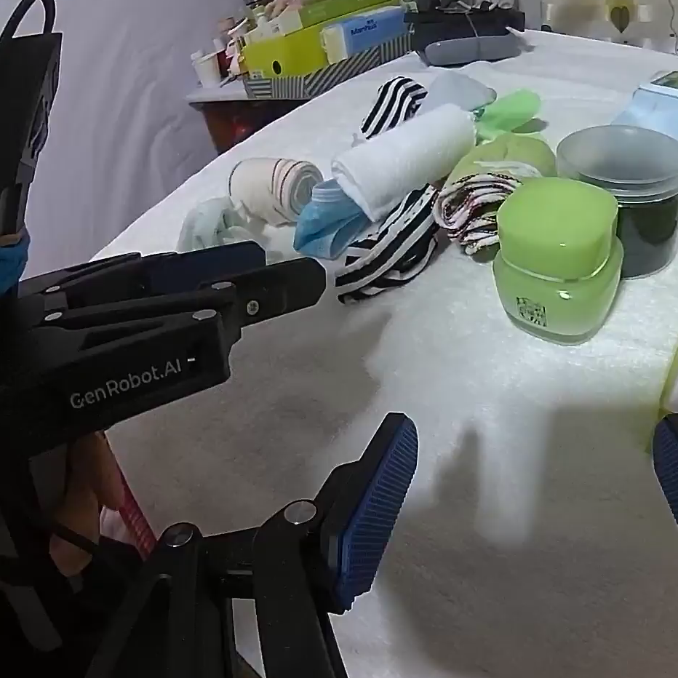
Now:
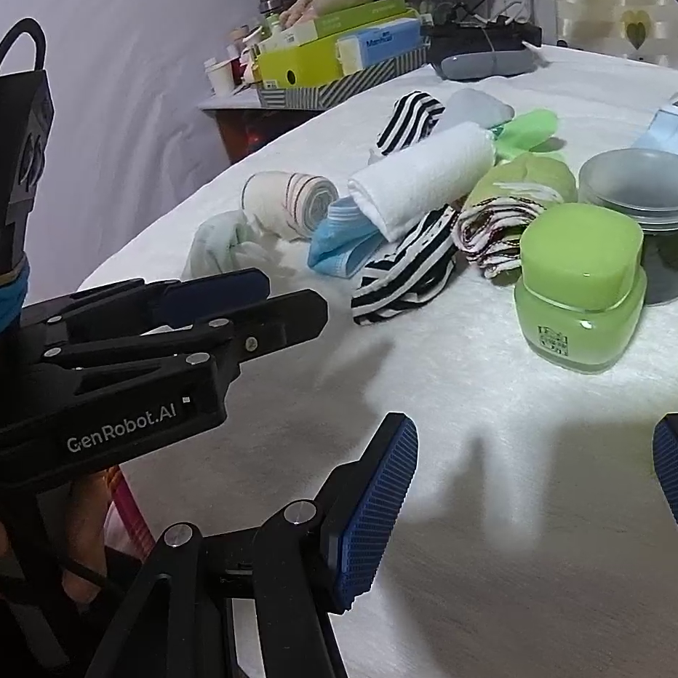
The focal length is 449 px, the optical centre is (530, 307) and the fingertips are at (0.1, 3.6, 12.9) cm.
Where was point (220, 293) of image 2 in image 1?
[217, 263]
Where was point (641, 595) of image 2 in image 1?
[629, 566]
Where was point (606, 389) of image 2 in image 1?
[587, 360]
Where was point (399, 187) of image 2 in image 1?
[381, 167]
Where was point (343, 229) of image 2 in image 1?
[327, 210]
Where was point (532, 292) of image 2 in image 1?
[509, 264]
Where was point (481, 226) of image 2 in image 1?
[461, 203]
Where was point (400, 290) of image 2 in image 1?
[383, 268]
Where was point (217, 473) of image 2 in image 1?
[209, 452]
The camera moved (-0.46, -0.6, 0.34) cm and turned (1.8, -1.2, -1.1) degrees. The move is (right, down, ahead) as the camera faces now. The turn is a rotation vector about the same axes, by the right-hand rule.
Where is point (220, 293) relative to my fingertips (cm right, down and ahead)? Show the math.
Same point in image 1: (217, 263)
Lens distortion: too large to triangulate
Depth ≈ 16.3 cm
Right of the camera ≈ -13.7 cm
Down from the camera ≈ -0.6 cm
Offset = (right, down, depth) - fingertips = (-13.7, -0.6, 16.3) - (0.1, 3.6, 12.9) = (-13.8, -4.2, 3.4) cm
Between the fingers? no
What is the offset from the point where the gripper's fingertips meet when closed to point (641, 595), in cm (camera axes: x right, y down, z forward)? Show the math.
Same point in image 1: (629, 566)
Lens distortion: too large to triangulate
Depth ≈ 12.9 cm
Right of the camera ≈ 3.9 cm
Down from the camera ≈ 10.0 cm
Offset = (right, down, depth) - fingertips = (3.9, 10.0, 12.9) - (0.1, 3.6, 12.9) = (3.8, 6.4, 0.0) cm
Between the fingers? no
